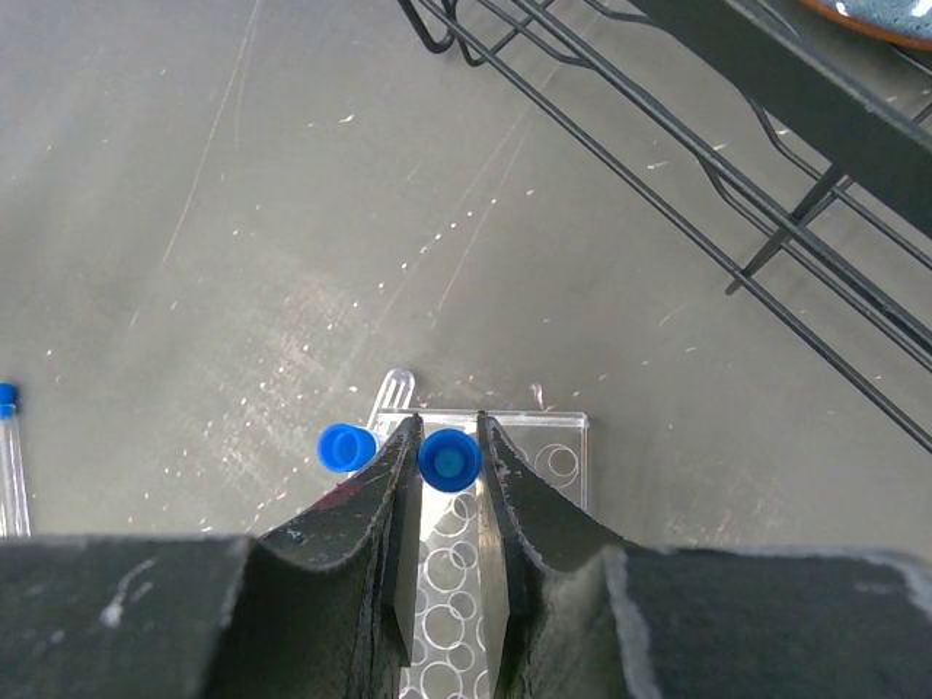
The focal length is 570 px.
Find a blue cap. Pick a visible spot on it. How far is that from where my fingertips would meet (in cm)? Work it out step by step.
Where the fingertips would meet: at (451, 432), depth ≈ 14.9 cm
Blue cap: at (447, 457), depth ≈ 12.6 cm
Ahead = object depth − fingertip depth = 12.6 − 14.9 = -2.3 cm
Right of the fingertips ≈ 0.0 cm
Down from the fingertips ≈ 0.3 cm
Straight-line distance = √(ahead² + right² + down²) = √((-2.3)² + 0.0² + 0.3²) = 2.3 cm
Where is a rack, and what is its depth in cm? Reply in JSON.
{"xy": [797, 93], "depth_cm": 7.8}
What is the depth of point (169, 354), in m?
0.278
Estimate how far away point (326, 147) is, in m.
0.273
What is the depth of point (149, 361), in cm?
28.0
